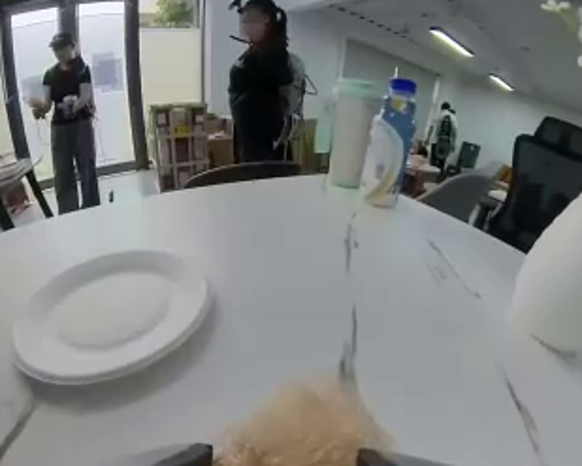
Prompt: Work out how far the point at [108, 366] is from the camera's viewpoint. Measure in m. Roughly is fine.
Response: Depth: 0.13 m.

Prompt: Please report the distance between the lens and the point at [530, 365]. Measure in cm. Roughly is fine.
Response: Depth: 17 cm.

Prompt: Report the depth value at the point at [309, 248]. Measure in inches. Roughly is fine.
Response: 12 in from the camera.

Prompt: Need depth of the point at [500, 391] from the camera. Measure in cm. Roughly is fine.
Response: Approximately 14 cm.

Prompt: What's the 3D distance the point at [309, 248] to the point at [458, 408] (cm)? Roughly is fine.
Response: Approximately 21 cm.

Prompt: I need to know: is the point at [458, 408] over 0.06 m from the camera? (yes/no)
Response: yes

